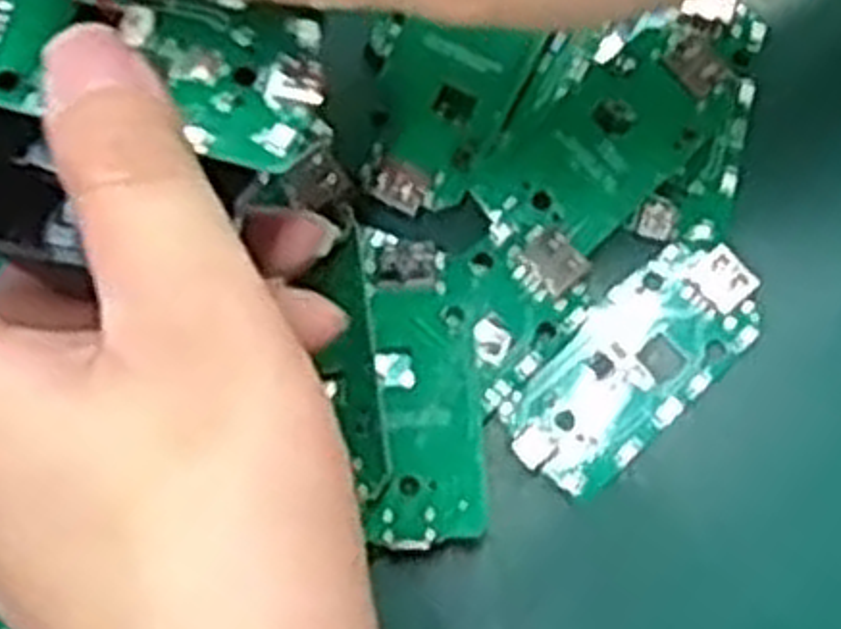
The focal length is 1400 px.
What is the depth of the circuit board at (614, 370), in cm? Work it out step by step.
Edges: (523, 468), (742, 260)
Real size ≈ 6.6 cm
Apparent size = √((742 - 523)² + (468 - 260)²) = 302 px
Depth = focal length × real size / apparent size = 1400 × 6.6 / 302 = 30.6 cm
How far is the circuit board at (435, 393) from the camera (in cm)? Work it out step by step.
Edges: (421, 241), (429, 553)
Real size ≈ 6.6 cm
Apparent size = √((429 - 421)² + (553 - 241)²) = 312 px
Depth = focal length × real size / apparent size = 1400 × 6.6 / 312 = 29.6 cm
